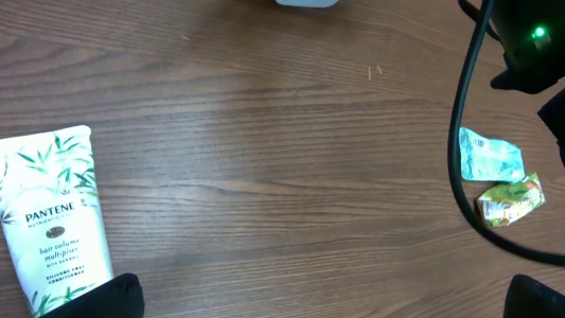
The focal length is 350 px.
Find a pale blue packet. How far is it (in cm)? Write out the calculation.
Position in the image: (492, 163)
Edges: (490, 181), (492, 138)
Size in the image = sqrt((492 - 490)^2 + (181 - 138)^2) = 43 px
True size: about 6.7 cm
Depth = focal length * true size / size in the image = 350 * 6.7 / 43 = 54.5 cm
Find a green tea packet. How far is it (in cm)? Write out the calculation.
Position in the image: (511, 200)
Edges: (505, 184), (517, 219)
Size in the image = sqrt((517 - 505)^2 + (219 - 184)^2) = 37 px
True size: about 5.6 cm
Depth = focal length * true size / size in the image = 350 * 5.6 / 37 = 53.0 cm
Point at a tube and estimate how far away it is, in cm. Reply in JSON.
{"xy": [37, 165], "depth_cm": 26.8}
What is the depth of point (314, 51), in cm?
42.8
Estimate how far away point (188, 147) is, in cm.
34.2
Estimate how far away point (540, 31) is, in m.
0.164
